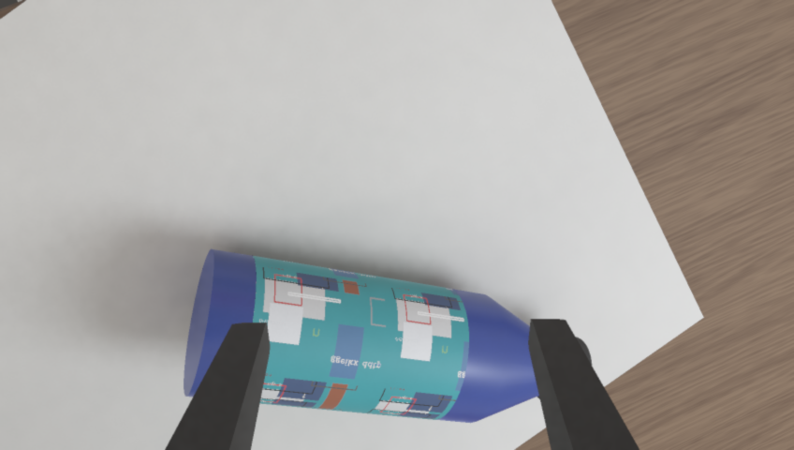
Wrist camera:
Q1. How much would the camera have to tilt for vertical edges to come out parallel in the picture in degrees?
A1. 62

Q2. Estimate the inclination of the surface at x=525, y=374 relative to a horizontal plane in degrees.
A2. 29

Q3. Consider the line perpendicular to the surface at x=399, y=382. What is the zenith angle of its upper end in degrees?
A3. 2

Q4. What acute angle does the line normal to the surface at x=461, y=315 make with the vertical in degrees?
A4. 65

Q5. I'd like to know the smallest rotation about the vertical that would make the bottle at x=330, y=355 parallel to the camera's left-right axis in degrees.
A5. 18

